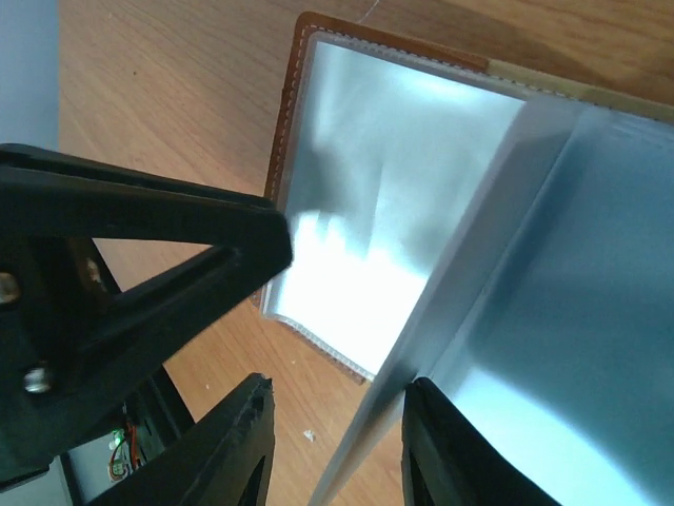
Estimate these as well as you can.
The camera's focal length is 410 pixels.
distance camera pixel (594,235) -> 92 mm.
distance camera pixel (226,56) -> 188 mm.
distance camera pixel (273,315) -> 190 mm.
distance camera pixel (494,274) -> 109 mm.
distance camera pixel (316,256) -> 161 mm.
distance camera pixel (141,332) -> 99 mm.
